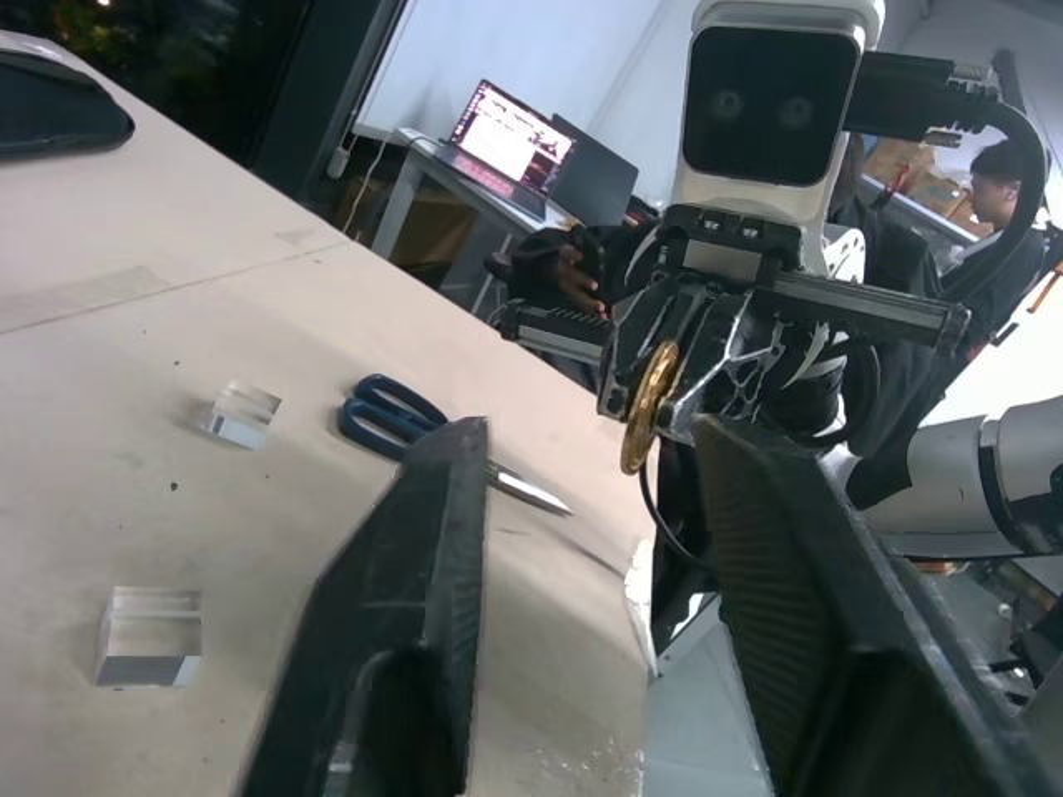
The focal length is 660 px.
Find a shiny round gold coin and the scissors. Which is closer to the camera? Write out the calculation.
Shiny round gold coin: at (655, 386), depth ~ 13.6 cm
Scissors: at (404, 415), depth ~ 44.0 cm
Compare the depths: 13.6 < 44.0
Closer: shiny round gold coin
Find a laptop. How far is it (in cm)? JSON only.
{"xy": [504, 145], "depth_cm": 170.4}
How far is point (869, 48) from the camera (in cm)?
15.5
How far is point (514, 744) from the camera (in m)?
0.285
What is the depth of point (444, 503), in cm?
7.5
